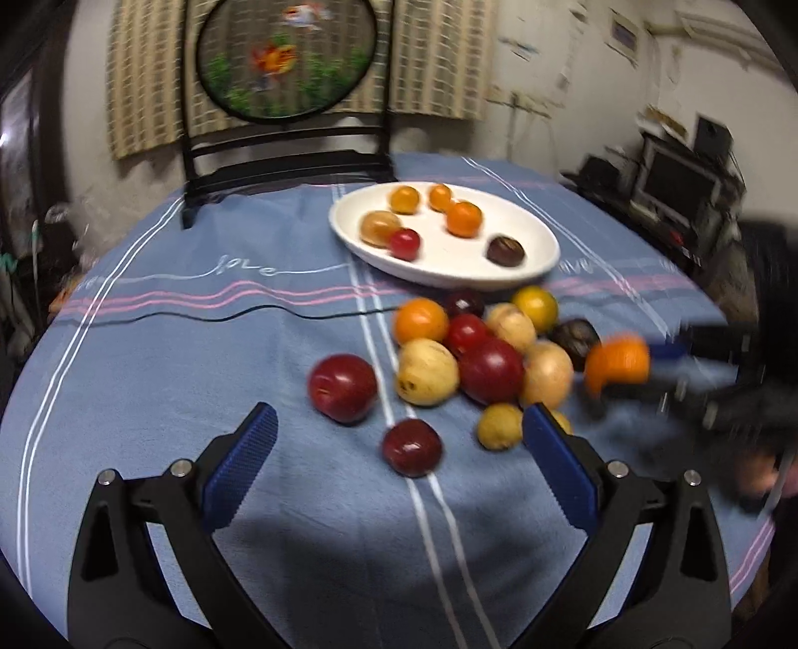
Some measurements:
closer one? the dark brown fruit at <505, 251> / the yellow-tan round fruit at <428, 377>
the yellow-tan round fruit
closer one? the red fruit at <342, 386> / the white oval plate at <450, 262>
the red fruit
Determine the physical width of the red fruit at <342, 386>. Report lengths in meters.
0.038 m
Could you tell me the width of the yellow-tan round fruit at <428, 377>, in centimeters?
3.6 cm
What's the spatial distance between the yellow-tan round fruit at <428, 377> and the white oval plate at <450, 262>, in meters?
0.165 m
